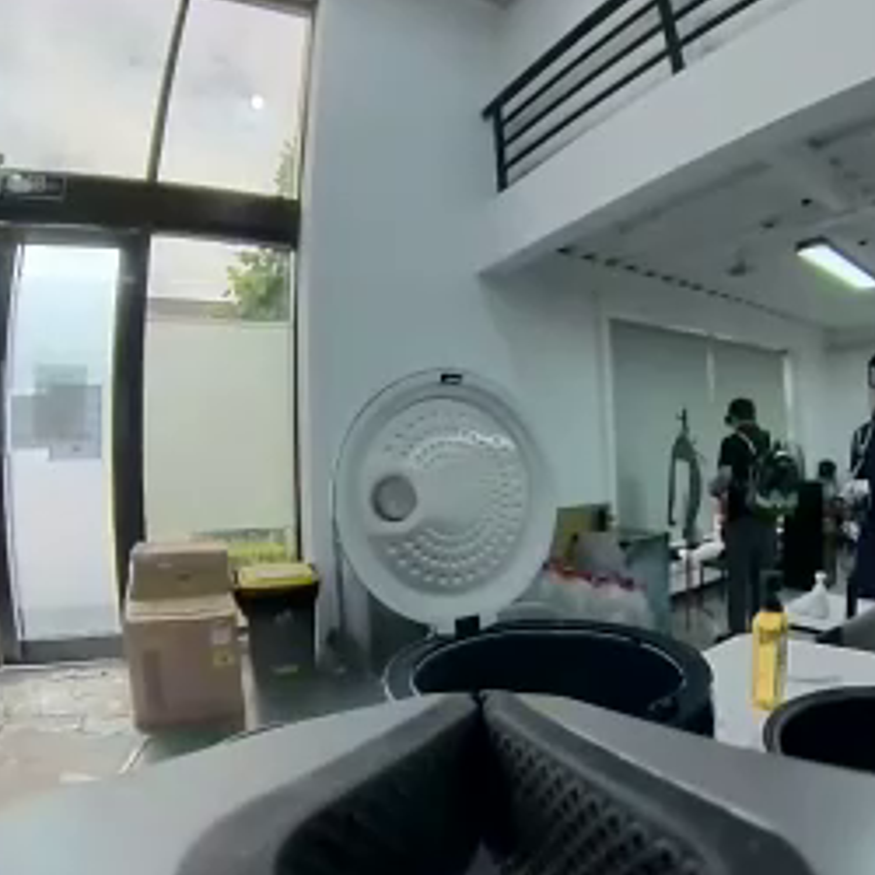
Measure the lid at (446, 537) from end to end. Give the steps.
Real size: about 29.2 cm
Edge pixels: (446, 372), (446, 628)
Size in pixels = 628 - 372 = 256 px
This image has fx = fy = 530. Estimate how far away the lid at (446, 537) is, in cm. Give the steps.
Distance from the camera = focal length * real size / size in pixels = 530 * 29.2 / 256 = 60.5 cm
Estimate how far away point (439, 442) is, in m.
0.604
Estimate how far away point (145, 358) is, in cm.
319.9
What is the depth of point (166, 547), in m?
2.802
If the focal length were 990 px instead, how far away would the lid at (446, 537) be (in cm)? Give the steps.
Distance from the camera = focal length * real size / size in pixels = 990 * 29.2 / 256 = 112.9 cm
